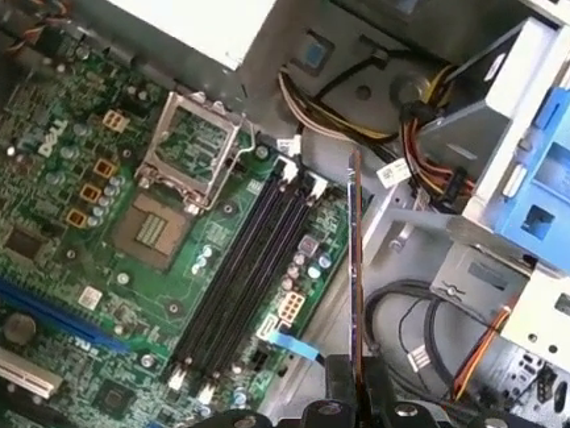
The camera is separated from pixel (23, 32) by 30.6 cm.
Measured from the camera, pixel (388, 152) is 35.0 cm away.
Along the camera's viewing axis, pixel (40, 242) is 34.9 cm out.
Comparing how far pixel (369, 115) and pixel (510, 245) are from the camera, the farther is pixel (369, 115).
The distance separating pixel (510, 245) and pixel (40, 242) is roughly 28.8 cm.
